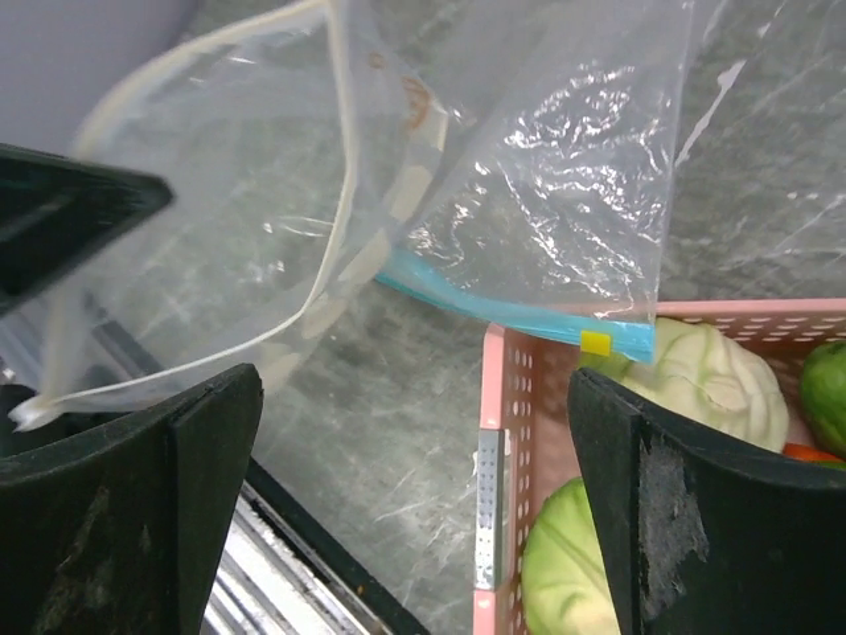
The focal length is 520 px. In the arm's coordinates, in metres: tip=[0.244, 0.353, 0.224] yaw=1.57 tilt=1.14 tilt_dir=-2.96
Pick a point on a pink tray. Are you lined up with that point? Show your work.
Pink tray: at (526, 455)
Where the gripper would land if it went straight down: (545, 404)
Gap right in the picture: about -0.010 m
Gap up in the picture: about -0.031 m
Picture right, in the arm's axes = (cos(yaw), sin(yaw)) = (cos(1.57), sin(1.57)) = (0.001, 1.000)
Picture up, in the arm's axes = (-sin(yaw), cos(yaw)) = (-1.000, 0.001)
Move = gap right * picture right + gap up * picture up = -0.010 * (0.001, 1.000) + (-0.031) * (-1.000, 0.001) = (0.031, -0.010) m
New position = tip + move = (0.244, 0.353) + (0.031, -0.010) = (0.275, 0.343) m
Length of the move = sqrt(0.031^2 + (-0.010)^2) = 0.033 m
Lined up (within 0.02 m)? 0.033 >= 0.02, so no
